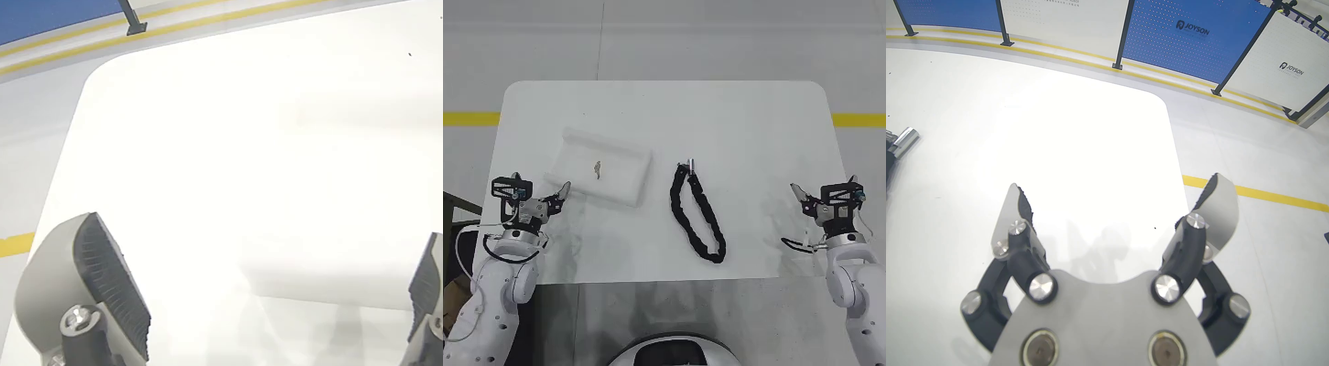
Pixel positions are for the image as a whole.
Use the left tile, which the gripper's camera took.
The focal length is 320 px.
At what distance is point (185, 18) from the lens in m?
2.427

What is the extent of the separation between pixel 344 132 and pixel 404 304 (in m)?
0.130

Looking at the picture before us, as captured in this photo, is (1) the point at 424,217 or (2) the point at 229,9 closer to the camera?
(1) the point at 424,217

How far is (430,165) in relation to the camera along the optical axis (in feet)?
0.653

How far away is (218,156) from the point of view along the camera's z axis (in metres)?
0.266

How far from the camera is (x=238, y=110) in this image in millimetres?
302

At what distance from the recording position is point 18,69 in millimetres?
2597

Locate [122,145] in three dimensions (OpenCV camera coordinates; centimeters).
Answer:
(-8.9, -3.4, 30.6)

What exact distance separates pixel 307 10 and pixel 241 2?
0.501 m

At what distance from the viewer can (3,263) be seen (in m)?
1.424

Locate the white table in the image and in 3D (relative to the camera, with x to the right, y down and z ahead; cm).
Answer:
(168,131), at (-4.8, -4.7, 30.6)

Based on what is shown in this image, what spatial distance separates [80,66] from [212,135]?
2.442 m

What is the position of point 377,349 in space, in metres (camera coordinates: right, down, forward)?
(0.082, 0.088, 0.151)

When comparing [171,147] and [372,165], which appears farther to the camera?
[171,147]

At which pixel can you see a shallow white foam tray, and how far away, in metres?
(368, 185), 0.200 metres

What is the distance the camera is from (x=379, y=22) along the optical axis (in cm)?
35.2

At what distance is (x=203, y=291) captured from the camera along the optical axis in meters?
0.192

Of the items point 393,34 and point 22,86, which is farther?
point 22,86

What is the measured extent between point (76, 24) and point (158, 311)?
9.656 ft
